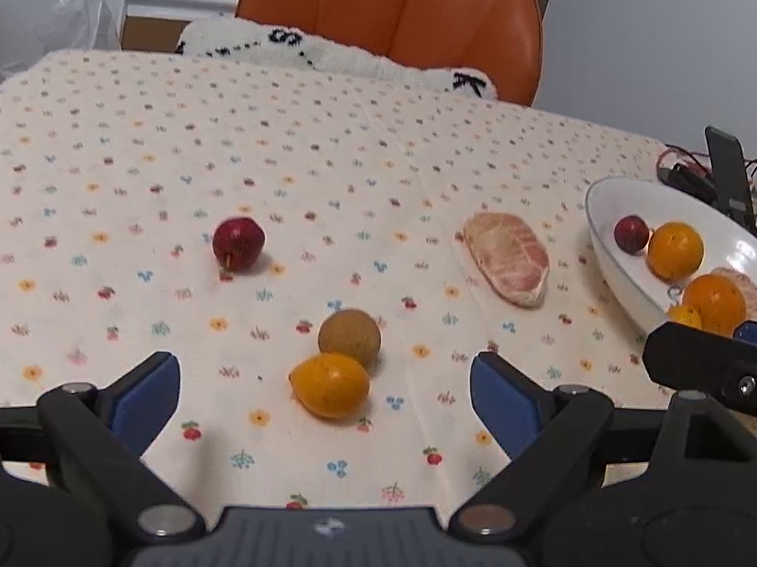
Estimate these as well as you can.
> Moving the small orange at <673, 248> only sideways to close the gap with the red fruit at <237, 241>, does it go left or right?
Left.
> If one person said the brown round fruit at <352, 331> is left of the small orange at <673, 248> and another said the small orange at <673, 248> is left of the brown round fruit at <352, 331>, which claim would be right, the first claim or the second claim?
The first claim.
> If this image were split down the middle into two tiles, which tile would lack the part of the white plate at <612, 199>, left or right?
Left.
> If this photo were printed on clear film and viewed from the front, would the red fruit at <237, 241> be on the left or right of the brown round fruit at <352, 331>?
Left.
